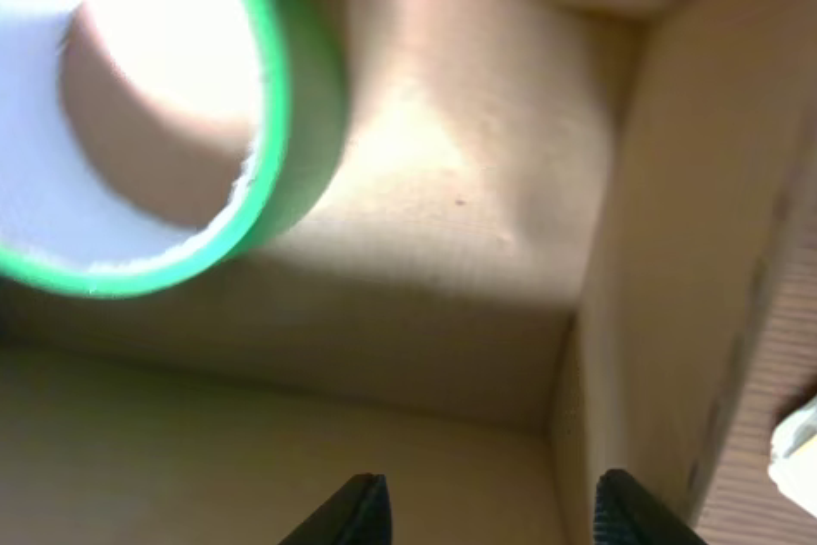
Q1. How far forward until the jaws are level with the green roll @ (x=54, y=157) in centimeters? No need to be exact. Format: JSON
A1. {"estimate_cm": 8}

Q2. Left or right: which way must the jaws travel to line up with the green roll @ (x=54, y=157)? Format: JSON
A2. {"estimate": "left"}

